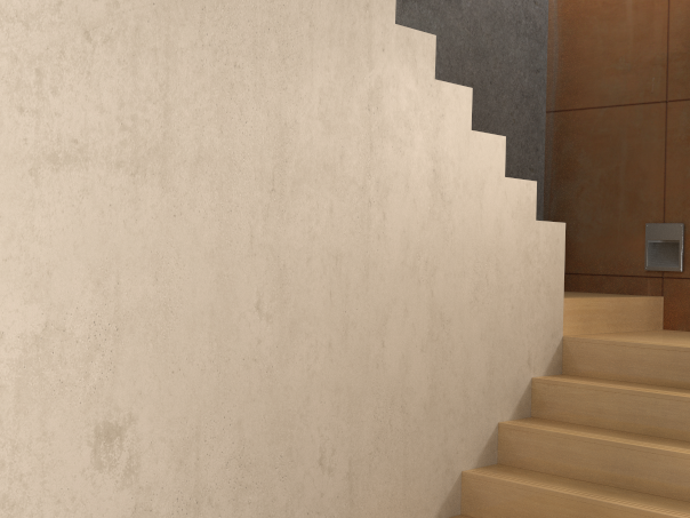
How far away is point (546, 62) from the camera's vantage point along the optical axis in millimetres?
6076

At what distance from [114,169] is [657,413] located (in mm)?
2462

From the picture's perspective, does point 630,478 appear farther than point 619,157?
No

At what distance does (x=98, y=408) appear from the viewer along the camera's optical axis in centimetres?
304

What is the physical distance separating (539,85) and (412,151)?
2291 mm

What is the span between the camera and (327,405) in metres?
3.71

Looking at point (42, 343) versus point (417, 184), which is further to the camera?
point (417, 184)

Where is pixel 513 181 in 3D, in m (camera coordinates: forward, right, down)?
(4.50, 0.75, -0.35)

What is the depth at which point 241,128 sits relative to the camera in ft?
11.1

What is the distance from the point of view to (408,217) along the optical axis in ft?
13.1

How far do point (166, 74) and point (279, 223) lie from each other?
661 mm

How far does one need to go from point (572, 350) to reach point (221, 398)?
6.70 ft

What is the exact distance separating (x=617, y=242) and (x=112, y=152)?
3.50 metres

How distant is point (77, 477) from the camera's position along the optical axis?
3.00 m

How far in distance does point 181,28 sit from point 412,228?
129 centimetres

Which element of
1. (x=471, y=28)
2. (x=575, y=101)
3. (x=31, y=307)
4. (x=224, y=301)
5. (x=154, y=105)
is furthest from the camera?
(x=575, y=101)

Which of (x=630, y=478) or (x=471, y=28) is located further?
(x=471, y=28)

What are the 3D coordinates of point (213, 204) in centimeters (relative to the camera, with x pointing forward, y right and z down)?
(332, -43, -18)

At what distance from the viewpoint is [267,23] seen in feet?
11.4

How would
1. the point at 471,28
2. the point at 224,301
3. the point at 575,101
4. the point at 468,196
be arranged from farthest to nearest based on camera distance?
the point at 575,101, the point at 471,28, the point at 468,196, the point at 224,301

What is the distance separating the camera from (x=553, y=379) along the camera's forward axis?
15.1ft

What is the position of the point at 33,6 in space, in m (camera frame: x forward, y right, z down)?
(2.86, -0.87, -0.71)

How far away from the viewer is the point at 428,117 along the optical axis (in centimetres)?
408
